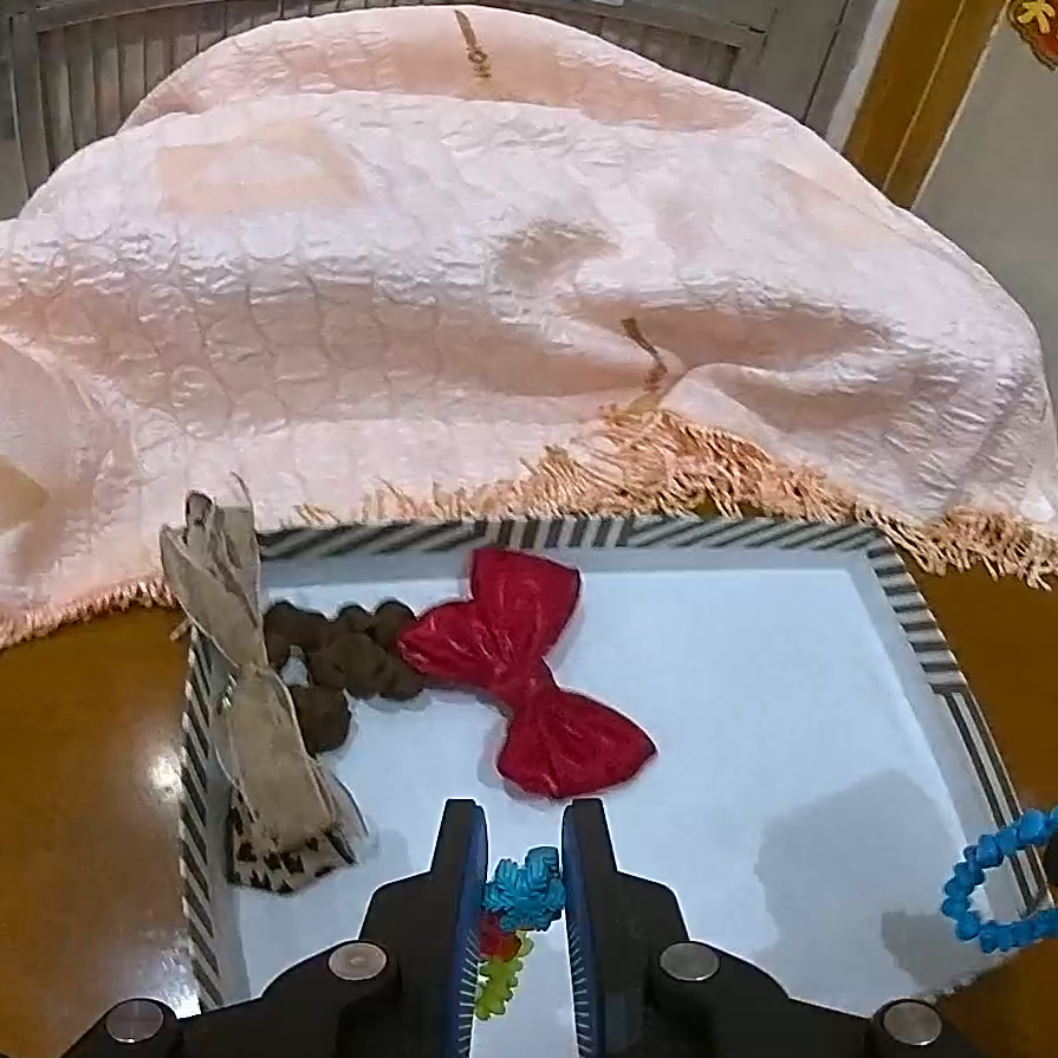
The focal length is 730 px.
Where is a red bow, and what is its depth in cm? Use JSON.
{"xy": [570, 746], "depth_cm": 26.7}
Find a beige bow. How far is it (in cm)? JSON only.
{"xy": [208, 564], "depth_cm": 22.8}
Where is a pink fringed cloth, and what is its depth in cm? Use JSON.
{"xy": [393, 260], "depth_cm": 29.0}
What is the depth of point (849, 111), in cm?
52.1
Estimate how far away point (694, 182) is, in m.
0.372
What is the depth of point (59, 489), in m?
0.263
